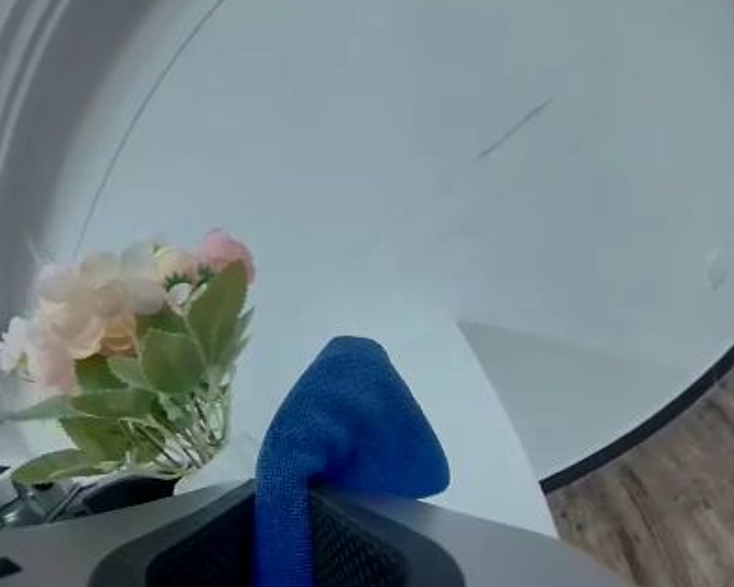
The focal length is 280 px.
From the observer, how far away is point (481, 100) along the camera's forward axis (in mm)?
735

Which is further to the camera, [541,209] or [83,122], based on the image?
[83,122]

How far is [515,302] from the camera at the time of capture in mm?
814

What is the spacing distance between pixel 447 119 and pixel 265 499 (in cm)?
92.0

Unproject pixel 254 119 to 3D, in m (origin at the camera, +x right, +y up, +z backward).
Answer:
(-0.339, 0.594, -0.836)

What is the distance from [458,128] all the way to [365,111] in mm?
264

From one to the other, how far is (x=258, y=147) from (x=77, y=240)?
1251mm

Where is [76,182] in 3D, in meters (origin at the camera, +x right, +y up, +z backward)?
(-1.503, 0.692, -1.006)

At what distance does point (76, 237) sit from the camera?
1.069 metres

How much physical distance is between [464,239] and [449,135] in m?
0.286

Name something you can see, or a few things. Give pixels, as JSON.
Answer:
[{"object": "folded blue cloth", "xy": [325, 475]}, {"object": "flowers", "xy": [136, 325]}]

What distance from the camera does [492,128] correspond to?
74.6cm

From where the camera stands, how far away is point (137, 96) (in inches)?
34.21

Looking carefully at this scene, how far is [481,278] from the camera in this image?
2.691 feet

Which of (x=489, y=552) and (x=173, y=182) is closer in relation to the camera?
(x=489, y=552)

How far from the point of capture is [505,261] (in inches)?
31.55

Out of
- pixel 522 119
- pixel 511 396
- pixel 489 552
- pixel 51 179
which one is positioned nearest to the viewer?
pixel 489 552

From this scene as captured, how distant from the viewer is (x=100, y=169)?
964 millimetres
